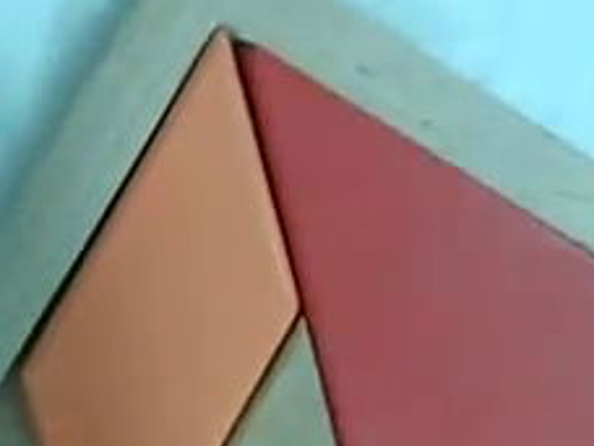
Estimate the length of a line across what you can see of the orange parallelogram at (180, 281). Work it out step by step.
Physical span: about 2.5 cm
Edge pixels: (96, 232), (283, 342)
Span in pixels = sqrt((283 - 96)^2 + (342 - 232)^2) = 217 px
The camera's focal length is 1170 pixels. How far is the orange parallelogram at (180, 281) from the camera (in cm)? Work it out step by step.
Depth = focal length * physical span / span in pixels = 1170 * 2.5 / 217 = 13.5 cm
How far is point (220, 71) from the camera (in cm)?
13.7
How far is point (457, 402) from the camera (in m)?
0.139
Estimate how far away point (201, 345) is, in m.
0.138
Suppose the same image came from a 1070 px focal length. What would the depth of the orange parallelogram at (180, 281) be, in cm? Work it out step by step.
Depth = focal length * physical span / span in pixels = 1070 * 2.5 / 217 = 12.3 cm
